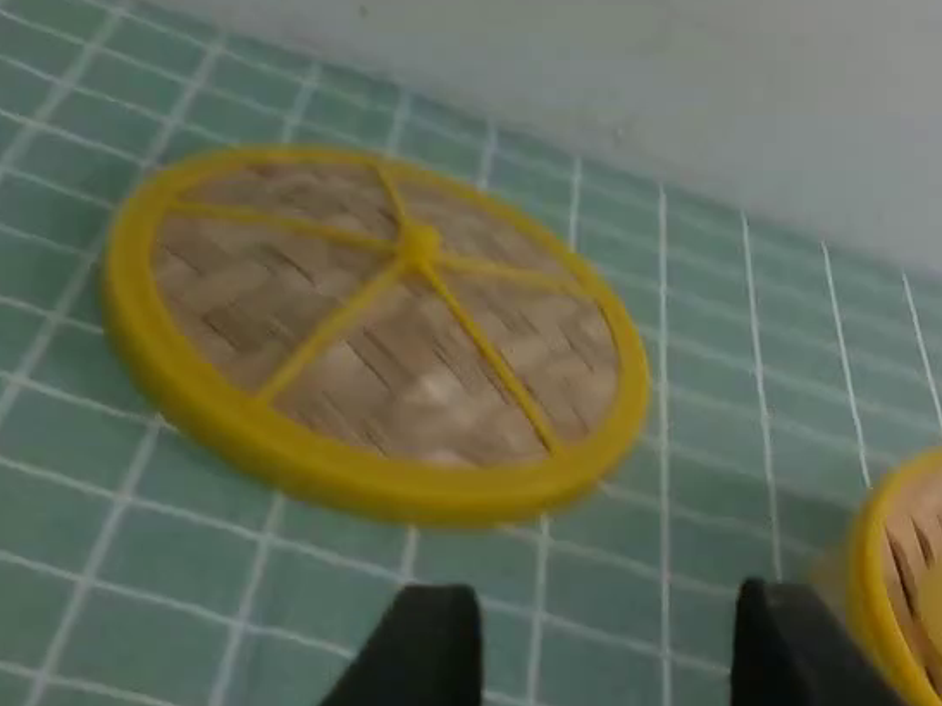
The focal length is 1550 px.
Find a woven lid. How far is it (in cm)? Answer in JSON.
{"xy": [378, 307], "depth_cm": 59.9}
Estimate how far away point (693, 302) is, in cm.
75.8
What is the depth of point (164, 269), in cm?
59.0
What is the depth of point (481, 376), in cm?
60.0
